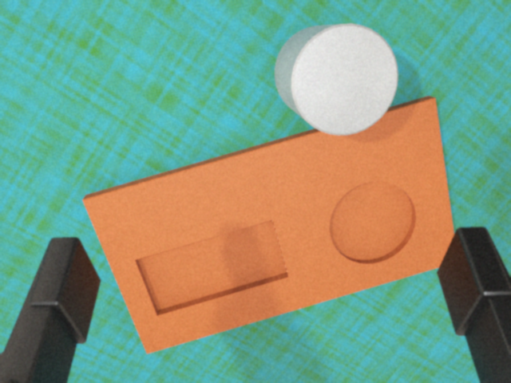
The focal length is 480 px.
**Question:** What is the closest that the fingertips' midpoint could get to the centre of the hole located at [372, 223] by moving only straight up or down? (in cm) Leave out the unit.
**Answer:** 8.0

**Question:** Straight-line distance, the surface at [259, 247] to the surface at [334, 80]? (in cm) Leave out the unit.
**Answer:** 10.8

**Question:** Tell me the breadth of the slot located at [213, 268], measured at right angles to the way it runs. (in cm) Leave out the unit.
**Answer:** 3.6

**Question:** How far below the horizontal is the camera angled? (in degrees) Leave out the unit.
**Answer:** 71

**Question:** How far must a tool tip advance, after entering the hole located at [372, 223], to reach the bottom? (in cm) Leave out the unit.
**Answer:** 0.5

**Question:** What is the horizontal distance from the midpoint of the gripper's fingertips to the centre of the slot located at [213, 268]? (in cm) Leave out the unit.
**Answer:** 5.9

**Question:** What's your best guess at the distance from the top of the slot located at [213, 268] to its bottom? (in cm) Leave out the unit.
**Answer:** 0.6

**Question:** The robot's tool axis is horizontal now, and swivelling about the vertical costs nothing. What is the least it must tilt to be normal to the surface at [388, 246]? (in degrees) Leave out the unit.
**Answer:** 90

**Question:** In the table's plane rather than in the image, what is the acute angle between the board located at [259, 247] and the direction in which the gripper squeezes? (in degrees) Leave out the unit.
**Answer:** 13

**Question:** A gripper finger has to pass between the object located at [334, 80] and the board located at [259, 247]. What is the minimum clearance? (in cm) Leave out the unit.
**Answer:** 0.5

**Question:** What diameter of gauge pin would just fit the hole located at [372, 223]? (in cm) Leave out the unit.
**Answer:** 4.9

